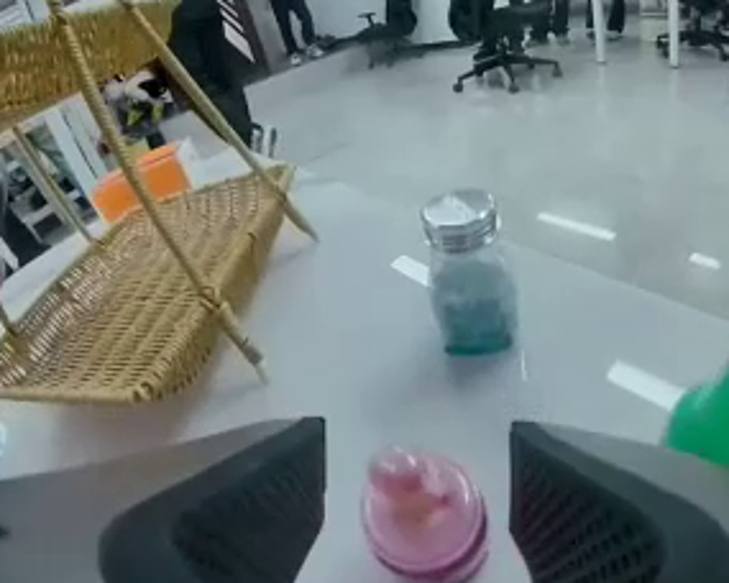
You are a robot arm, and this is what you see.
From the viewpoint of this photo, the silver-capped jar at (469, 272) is 0.161 m away.
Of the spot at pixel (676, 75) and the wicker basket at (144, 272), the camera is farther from the spot at pixel (676, 75).
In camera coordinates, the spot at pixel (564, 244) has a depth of 0.886 m.
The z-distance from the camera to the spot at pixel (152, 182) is 0.531 m.
